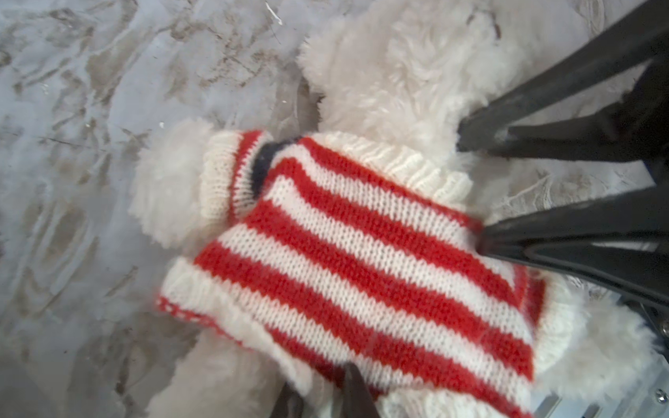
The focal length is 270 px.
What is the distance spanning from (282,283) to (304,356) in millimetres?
22

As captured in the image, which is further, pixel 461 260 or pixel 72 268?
pixel 72 268

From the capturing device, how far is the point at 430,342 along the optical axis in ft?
0.28

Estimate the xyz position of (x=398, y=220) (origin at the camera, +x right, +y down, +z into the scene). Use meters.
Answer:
(0.023, 0.005, 0.098)

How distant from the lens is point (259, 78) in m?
0.18

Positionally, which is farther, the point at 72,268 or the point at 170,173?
the point at 72,268

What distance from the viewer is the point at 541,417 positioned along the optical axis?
185mm

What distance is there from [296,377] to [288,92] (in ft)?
0.54

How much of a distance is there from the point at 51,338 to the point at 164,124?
4.55 inches

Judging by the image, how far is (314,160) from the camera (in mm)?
101

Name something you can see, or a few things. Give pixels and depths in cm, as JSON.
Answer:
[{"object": "collar", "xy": [412, 164], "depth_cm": 10.4}, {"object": "hem", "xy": [203, 315], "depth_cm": 7.5}]

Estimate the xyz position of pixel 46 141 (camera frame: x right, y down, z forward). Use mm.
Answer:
(-152, -33, 137)

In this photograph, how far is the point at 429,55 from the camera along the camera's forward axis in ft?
0.40

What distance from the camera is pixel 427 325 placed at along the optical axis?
8.6 cm

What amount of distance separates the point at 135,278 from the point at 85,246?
29 mm

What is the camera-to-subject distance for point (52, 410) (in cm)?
10.9

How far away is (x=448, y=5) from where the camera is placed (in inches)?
5.00

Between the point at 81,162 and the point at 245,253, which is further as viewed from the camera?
the point at 81,162
